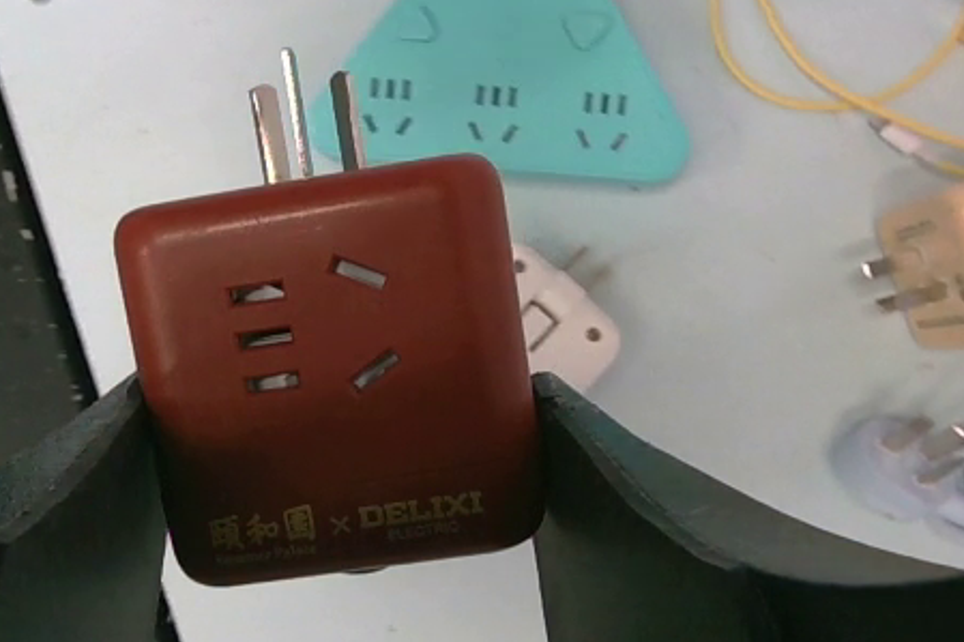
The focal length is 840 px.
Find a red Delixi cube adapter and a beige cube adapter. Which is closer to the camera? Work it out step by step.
Red Delixi cube adapter: at (329, 325), depth: about 11.9 cm
Beige cube adapter: at (958, 260), depth: about 28.7 cm
Compare the depths: 11.9 < 28.7
Answer: red Delixi cube adapter
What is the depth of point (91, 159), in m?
0.382
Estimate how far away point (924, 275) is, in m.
0.308
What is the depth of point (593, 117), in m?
0.324
